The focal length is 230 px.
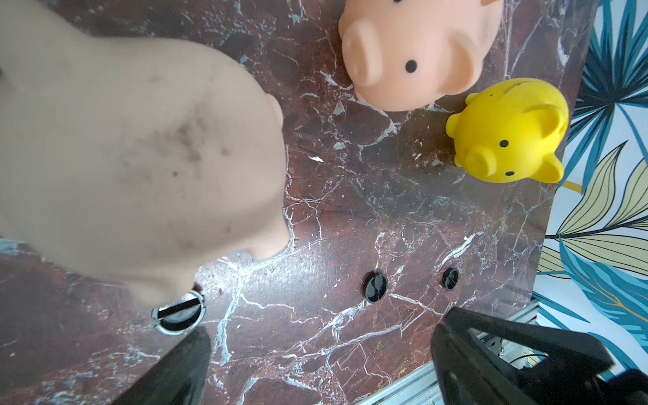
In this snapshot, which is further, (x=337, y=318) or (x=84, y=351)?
(x=337, y=318)

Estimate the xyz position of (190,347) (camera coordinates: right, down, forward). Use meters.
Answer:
(-0.046, 0.047, 0.080)

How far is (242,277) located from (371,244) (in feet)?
0.480

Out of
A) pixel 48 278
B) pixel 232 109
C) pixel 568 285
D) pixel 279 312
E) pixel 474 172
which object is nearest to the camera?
pixel 232 109

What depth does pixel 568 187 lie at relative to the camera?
1.921 feet

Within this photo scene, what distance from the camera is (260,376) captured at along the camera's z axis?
0.229m

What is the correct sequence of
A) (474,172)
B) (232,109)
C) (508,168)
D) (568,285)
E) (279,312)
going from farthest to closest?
(568,285) → (474,172) → (508,168) → (279,312) → (232,109)

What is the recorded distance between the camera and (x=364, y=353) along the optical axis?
0.996 ft

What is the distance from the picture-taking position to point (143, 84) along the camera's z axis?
0.081 meters

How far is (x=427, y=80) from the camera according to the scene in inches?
6.24

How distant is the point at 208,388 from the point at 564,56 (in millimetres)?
740

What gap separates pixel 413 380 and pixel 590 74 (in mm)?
736

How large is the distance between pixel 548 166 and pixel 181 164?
330mm

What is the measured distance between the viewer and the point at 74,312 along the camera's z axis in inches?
5.83

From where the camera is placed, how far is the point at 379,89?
0.574 feet

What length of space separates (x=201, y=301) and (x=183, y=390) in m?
0.120

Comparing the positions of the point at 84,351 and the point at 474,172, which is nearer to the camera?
the point at 84,351

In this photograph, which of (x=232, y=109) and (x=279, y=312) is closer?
(x=232, y=109)

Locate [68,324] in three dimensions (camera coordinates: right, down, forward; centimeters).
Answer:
(-16.6, 7.4, 14.7)

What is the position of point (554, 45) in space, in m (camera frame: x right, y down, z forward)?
(0.412, -0.263, 0.427)

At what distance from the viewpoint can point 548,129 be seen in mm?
229

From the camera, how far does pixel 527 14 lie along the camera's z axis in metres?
0.364

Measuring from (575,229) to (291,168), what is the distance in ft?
2.427
